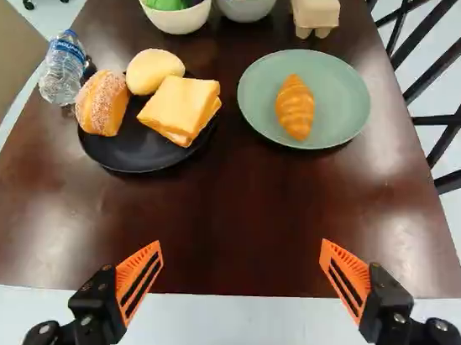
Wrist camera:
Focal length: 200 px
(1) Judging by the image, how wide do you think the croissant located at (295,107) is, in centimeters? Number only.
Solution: 6.5
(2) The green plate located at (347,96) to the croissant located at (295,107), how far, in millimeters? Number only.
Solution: 134
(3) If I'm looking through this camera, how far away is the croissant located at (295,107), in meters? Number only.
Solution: 0.343
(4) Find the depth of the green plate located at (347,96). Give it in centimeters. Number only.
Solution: 39.3
